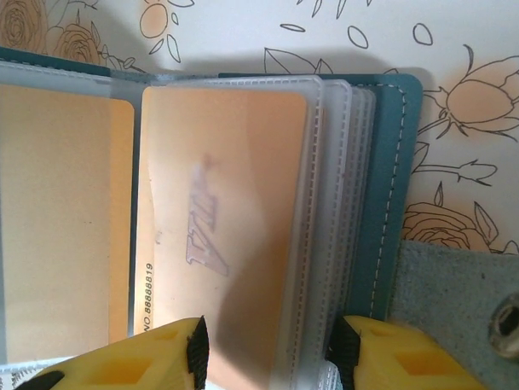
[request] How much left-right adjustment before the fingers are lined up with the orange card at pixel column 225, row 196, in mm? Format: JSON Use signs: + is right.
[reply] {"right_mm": -13}
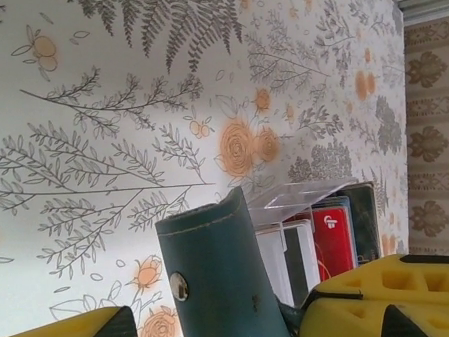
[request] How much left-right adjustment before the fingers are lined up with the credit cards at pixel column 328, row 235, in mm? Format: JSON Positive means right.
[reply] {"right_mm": 57}
